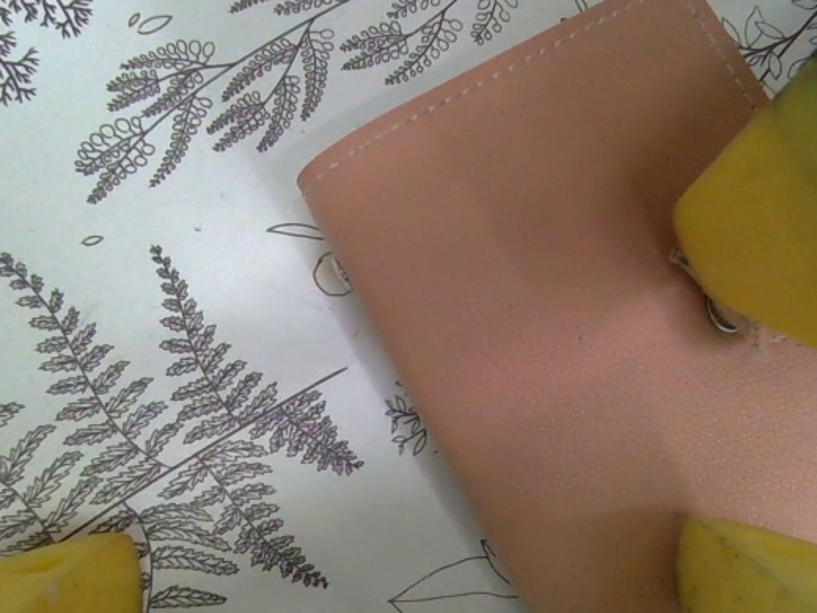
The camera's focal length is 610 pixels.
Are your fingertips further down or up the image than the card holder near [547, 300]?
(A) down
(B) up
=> A
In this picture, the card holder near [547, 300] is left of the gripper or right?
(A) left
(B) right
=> B
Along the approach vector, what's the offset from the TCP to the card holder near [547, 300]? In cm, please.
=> 1.7 cm
